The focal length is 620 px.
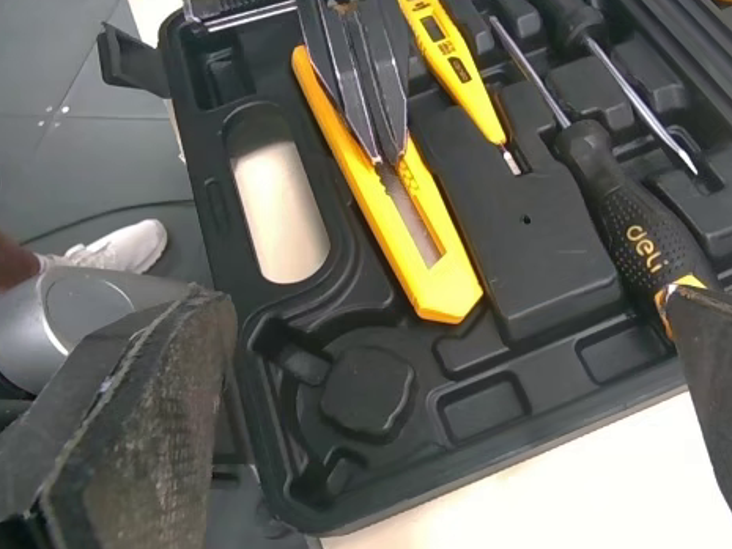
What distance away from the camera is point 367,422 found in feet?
0.610

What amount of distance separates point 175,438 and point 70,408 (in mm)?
14

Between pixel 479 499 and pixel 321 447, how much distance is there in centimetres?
5.2

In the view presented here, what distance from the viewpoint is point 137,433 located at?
2.58 inches

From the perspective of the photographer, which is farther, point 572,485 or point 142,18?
point 142,18

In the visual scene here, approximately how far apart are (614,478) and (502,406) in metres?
0.042

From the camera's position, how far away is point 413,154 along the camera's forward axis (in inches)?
8.61

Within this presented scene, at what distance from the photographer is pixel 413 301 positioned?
198 millimetres

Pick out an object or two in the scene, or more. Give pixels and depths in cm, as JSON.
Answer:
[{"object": "flat yellow plastic utility knife", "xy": [408, 243], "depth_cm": 20.5}]

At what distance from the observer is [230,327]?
0.106 meters

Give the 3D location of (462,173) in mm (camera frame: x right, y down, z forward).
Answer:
(34, -35, 213)

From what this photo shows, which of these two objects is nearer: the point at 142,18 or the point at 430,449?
the point at 430,449

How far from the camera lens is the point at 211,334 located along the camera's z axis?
92 mm

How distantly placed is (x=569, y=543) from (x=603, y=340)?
6.2cm

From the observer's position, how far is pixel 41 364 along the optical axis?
37.1cm

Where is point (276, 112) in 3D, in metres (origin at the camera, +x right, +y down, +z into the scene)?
(-0.035, -0.064, 0.243)

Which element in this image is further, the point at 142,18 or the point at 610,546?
the point at 142,18

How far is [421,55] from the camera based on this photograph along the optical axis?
246mm
